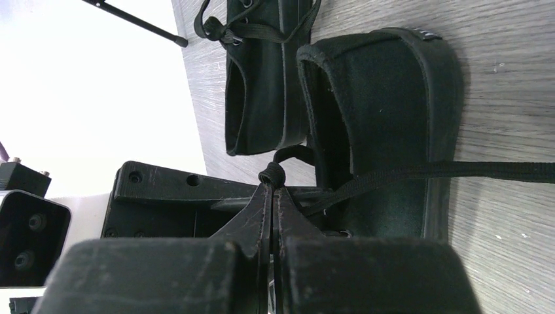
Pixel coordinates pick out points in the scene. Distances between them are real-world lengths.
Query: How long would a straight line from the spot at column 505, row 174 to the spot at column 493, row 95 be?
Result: 3.8 centimeters
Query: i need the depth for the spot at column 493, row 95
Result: 13.2 centimeters
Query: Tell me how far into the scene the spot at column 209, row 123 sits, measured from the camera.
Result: 59.0 centimeters
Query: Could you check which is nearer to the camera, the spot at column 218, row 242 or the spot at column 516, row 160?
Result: The spot at column 218, row 242
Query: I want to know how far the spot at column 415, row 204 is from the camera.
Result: 14.9 centimeters
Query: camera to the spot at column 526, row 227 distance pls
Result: 13.4 centimeters
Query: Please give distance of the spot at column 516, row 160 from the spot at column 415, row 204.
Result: 4.9 centimeters
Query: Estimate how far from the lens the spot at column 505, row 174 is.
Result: 13.3 centimeters
